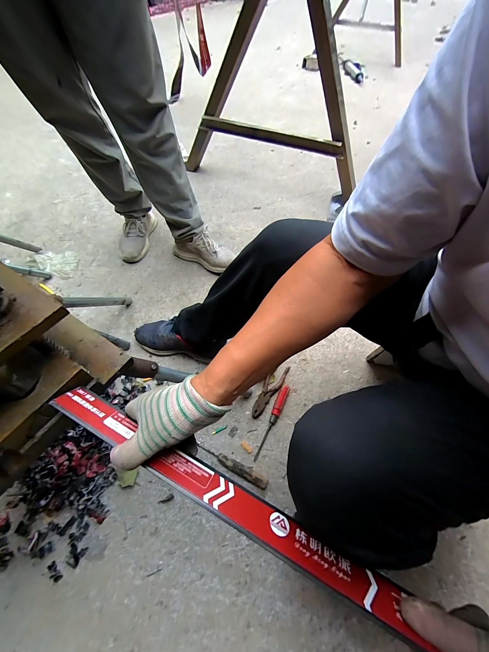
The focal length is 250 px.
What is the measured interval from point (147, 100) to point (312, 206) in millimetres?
768

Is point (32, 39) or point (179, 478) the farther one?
point (32, 39)

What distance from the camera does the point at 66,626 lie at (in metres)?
0.458

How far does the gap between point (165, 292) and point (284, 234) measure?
2.065 feet

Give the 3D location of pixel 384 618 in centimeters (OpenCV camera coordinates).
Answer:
(12.5, 26.2, 22.4)

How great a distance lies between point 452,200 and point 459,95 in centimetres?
6.1

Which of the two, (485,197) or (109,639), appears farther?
(109,639)

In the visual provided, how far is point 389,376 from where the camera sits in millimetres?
733

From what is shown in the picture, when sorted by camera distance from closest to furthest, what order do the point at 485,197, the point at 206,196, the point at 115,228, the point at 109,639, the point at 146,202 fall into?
the point at 485,197
the point at 109,639
the point at 146,202
the point at 115,228
the point at 206,196

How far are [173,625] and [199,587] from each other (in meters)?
0.064

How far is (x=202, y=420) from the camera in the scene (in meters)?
0.274

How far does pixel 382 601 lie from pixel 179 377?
1.301 ft

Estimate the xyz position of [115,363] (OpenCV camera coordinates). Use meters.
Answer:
(-0.201, 0.059, 0.390)

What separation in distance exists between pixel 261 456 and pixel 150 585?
31.8cm

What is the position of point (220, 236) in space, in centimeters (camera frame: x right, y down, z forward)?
(-9.8, -37.0, 103.7)

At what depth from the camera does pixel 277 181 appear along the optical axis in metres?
1.276

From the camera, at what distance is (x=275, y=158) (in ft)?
4.527

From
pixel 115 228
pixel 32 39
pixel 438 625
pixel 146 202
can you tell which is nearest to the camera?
pixel 438 625

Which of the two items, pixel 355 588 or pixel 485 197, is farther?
pixel 355 588

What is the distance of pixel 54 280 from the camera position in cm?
90.1

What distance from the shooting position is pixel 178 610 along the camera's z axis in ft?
1.544

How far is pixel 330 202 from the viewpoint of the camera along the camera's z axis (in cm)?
117.1

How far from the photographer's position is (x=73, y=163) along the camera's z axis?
4.327 feet
